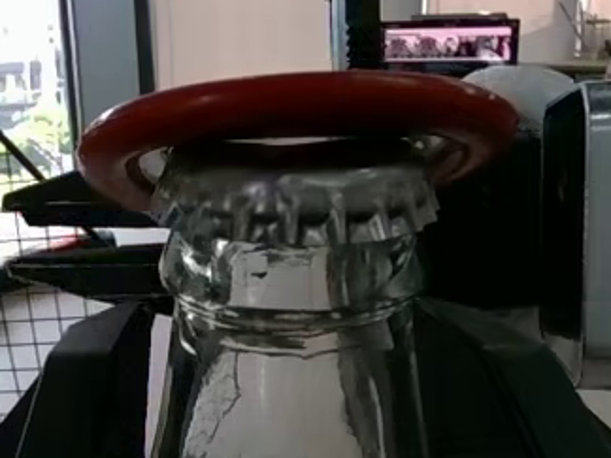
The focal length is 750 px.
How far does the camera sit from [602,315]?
111 millimetres

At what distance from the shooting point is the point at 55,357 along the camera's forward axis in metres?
0.081

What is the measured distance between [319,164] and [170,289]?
25mm

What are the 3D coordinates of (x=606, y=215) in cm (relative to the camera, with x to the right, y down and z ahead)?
(4.2, -0.2, 11.0)

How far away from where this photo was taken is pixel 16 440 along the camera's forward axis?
7.0cm

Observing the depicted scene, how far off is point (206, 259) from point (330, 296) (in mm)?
14

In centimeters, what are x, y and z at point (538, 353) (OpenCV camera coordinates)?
(2.5, 1.3, 8.3)

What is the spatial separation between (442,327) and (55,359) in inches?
1.81

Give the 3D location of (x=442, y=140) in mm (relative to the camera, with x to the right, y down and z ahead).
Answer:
(14, -9, 79)

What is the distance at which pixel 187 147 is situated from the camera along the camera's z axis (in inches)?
3.13

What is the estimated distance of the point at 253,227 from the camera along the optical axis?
7.7cm

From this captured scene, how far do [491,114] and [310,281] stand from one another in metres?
0.024

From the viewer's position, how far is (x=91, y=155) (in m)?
0.083

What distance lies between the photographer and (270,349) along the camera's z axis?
0.267 feet

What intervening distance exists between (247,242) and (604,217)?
0.189 ft

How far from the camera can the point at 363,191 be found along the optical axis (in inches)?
3.02

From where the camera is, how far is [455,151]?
0.082 m
